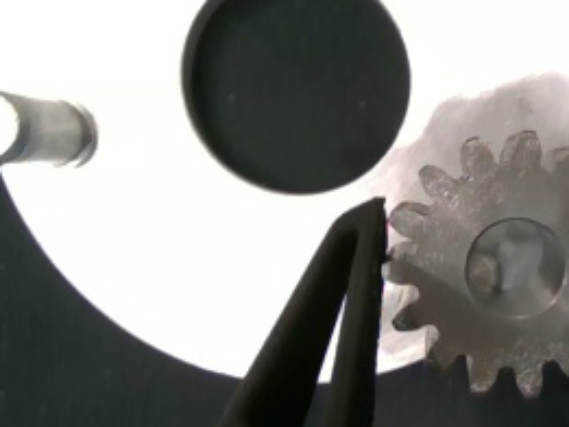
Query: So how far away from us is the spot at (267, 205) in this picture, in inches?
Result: 6.4 inches.
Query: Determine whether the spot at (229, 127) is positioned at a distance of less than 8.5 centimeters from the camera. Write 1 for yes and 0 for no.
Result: 0
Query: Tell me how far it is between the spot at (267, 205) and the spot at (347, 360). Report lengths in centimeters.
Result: 7.8 centimeters.
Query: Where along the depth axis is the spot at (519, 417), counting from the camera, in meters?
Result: 0.162 meters.
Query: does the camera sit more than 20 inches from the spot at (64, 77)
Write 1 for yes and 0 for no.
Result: 0
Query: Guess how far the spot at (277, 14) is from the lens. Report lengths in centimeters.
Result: 16.4 centimeters.
